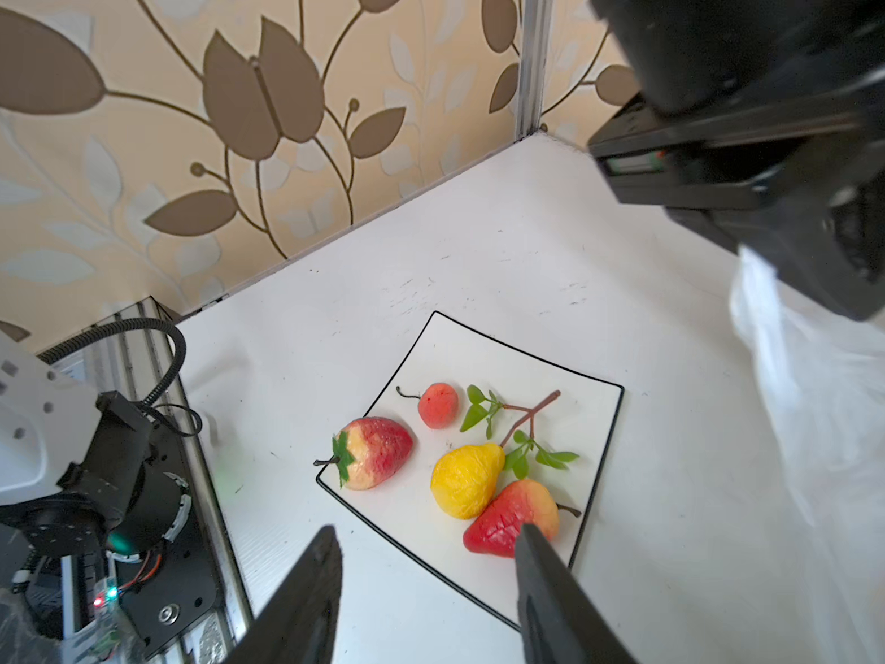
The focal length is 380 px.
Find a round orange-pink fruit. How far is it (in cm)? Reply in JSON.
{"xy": [439, 404], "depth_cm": 35.5}
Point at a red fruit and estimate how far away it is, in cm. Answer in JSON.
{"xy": [504, 519], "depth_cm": 28.1}
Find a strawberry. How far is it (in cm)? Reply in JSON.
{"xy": [375, 451], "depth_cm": 31.6}
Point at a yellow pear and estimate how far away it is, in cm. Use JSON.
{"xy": [465, 479], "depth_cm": 29.6}
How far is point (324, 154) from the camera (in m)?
0.583
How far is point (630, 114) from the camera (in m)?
0.145
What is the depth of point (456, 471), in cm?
30.0
